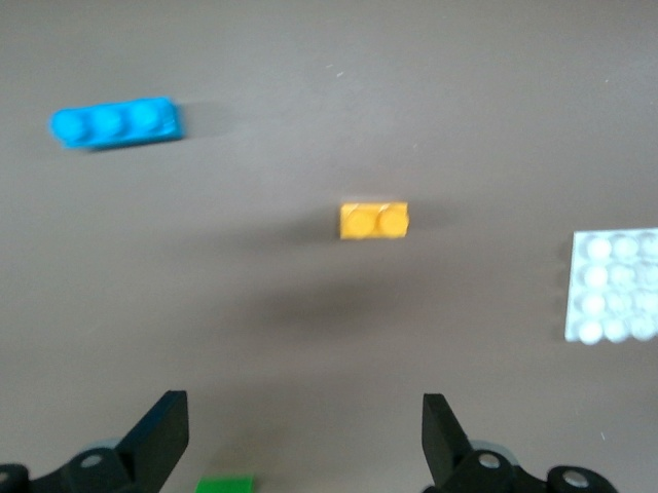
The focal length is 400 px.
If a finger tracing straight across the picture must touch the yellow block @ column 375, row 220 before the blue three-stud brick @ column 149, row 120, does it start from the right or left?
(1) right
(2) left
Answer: (1)
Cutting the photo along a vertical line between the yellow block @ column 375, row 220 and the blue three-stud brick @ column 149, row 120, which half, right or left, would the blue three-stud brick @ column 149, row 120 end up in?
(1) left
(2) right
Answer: (1)
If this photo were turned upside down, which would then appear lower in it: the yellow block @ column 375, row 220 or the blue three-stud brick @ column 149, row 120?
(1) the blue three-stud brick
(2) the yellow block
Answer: (1)
